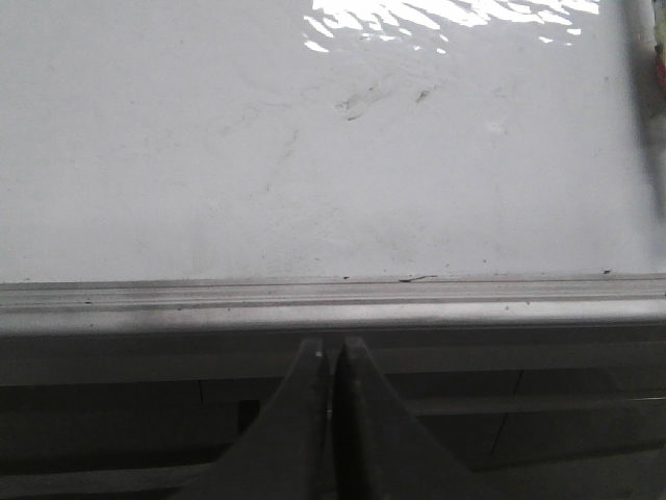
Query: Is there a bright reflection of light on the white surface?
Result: Yes, light is glaring off the white surface near the top of the picture.
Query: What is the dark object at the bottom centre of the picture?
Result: The gripper's fingers
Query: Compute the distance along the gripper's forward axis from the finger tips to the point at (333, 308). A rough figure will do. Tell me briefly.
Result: 7cm in the pointing direction.
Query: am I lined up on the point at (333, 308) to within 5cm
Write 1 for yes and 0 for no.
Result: 1
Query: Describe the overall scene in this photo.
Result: A glossy, mostly bare white surface with a few scuffs fills the upper part of the view, ending in a ridged, pale edge. Below it the area is dark, and the dark tips of a gripper reach in from the bottom. A partly visible object sits at the upper right edge.
